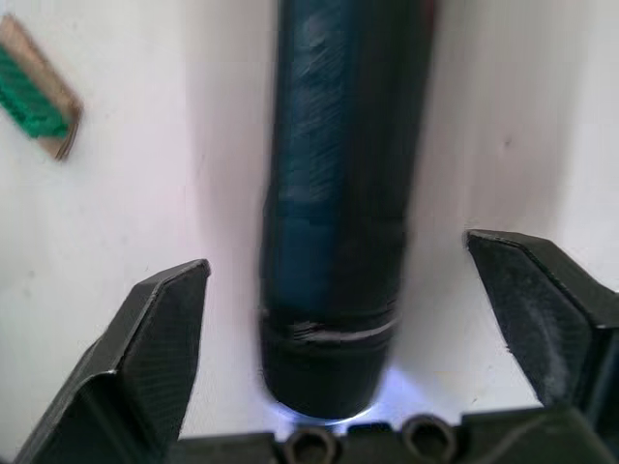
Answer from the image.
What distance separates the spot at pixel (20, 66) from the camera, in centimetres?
13 centimeters

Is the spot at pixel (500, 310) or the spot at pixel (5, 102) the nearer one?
the spot at pixel (500, 310)

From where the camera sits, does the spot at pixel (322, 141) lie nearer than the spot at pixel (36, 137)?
yes

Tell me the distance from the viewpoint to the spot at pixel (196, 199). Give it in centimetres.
13 centimeters

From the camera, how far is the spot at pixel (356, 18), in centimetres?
7 centimeters

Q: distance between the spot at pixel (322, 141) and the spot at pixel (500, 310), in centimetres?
6 centimeters

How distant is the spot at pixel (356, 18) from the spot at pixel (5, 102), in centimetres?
12 centimeters

